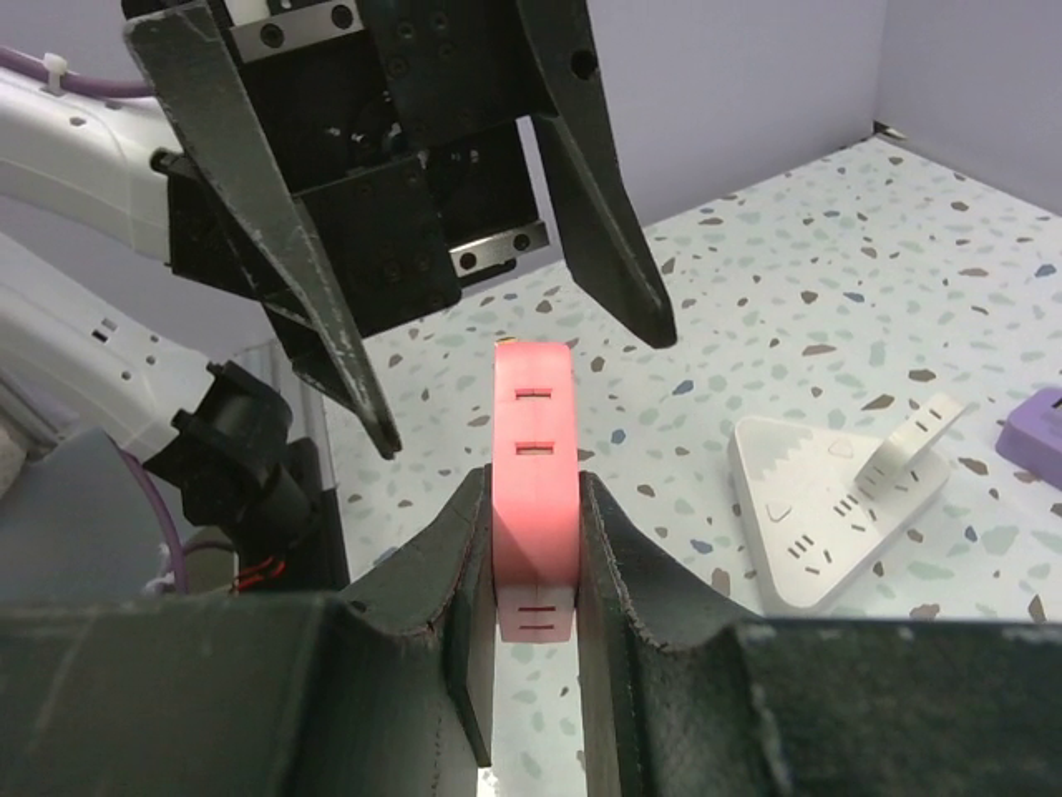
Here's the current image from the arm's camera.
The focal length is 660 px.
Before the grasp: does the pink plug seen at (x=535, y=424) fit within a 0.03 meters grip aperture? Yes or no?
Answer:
Yes
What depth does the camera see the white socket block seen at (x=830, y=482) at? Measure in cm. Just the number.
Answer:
40.7
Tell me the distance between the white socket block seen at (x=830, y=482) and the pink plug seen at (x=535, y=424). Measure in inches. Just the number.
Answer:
13.2
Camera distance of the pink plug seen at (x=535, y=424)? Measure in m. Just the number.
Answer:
0.127
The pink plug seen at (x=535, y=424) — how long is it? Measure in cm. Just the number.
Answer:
6.2
